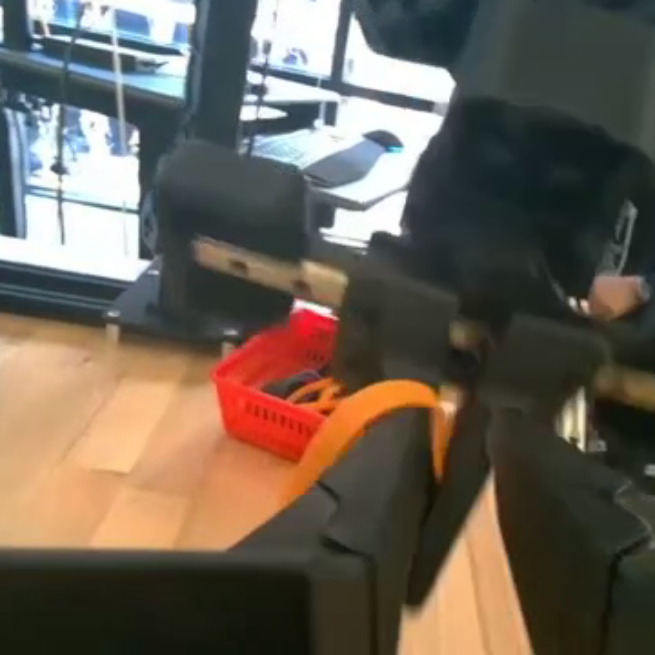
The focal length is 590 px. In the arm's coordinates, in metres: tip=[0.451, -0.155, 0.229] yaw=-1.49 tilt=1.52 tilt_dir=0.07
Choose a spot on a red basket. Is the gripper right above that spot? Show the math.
Red basket: pixel (268, 421)
Going straight down, the gripper lands: below the picture
Gap right in the picture ≈ -0.066 m
Gap up in the picture ≈ 0.275 m
Picture right, in the arm's axes = (cos(yaw), sin(yaw)) = (cos(-1.49), sin(-1.49)) = (0.081, -0.997)
Picture up, in the arm's axes = (-sin(yaw), cos(yaw)) = (0.997, 0.081)
Move = gap right × picture right + gap up × picture up = -0.066 × (0.081, -0.997) + 0.275 × (0.997, 0.081) = (0.269, 0.088) m
Target = tip + move = (0.451, -0.155) + (0.269, 0.088) = (0.720, -0.067) m
Distance to move = √(0.269² + 0.088²) = 0.283 m
Lined up (within 0.02 m)? 0.283 ≥ 0.02, so no
